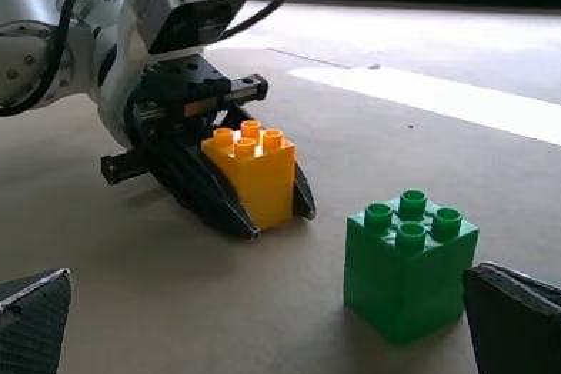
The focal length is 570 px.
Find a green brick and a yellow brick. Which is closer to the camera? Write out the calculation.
Green brick: at (404, 286), depth ≈ 18.6 cm
Yellow brick: at (254, 157), depth ≈ 25.7 cm
Comparison: 18.6 < 25.7
Closer: green brick
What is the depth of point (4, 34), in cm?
30.6
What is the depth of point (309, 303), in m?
0.221
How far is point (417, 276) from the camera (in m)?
0.186
